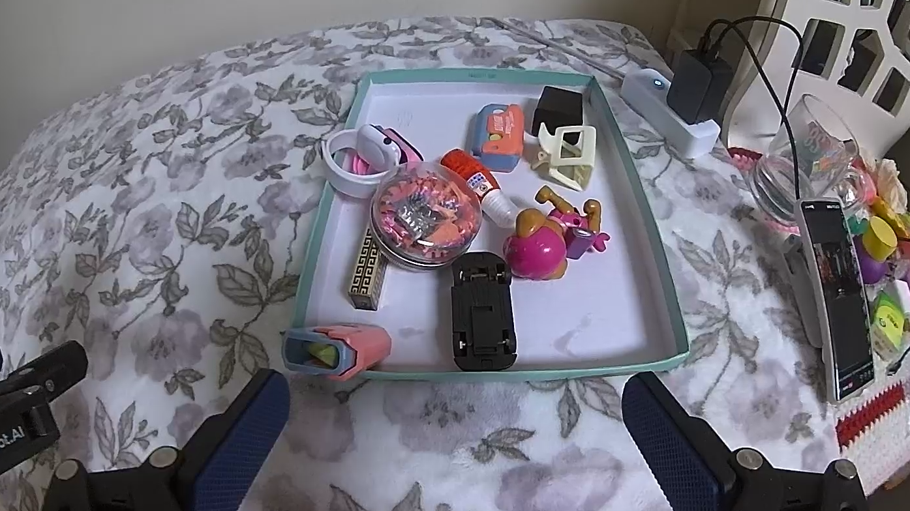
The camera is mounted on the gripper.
Query: If the photo were cut vertically halfway between the white power strip at (673, 108) and the black-and-gold patterned bar at (367, 277), would the white power strip at (673, 108) be on the left or right piece?
Result: Right.
Query: Seen from the camera, does reaching the black cube at (560, 105) from its right put the hand between the black-and-gold patterned bar at (367, 277) and the black cube at (560, 105)?
Result: No.
Query: Imagine walking toward the camera from a point far beyond both objects along its line of sight. Which would you reach first, the black toy car at (484, 309) or the white power strip at (673, 108)?
Result: The white power strip.
Query: Coming at the black toy car at (484, 309) from the same side as the white power strip at (673, 108): is that the left or right in the camera image?
Result: Right.
